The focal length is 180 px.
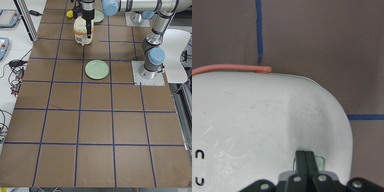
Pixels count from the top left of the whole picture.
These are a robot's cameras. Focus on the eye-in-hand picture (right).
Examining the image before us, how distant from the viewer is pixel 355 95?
321 millimetres

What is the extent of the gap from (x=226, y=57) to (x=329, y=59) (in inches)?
7.15

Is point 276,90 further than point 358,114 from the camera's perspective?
No

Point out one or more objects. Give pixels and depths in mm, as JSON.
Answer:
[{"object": "button", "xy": [320, 161], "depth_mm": 152}, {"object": "lid", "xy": [242, 132], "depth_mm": 155}]

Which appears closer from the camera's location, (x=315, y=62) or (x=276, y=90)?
(x=276, y=90)

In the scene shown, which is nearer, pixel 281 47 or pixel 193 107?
pixel 193 107

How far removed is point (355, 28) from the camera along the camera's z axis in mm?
304

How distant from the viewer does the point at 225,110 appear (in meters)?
0.155

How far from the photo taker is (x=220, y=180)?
162 millimetres

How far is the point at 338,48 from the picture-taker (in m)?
0.312

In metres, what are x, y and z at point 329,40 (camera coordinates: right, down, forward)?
(0.070, -0.093, 0.312)

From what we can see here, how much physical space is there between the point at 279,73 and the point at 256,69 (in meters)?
0.142

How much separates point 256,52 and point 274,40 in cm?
3.9

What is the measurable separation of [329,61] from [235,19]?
17.9 centimetres

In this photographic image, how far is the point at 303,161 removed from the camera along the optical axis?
14.1cm

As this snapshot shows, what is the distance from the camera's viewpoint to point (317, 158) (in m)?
0.152

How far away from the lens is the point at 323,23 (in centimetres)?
30.8

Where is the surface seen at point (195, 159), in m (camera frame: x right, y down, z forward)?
(-0.080, 0.055, 0.162)
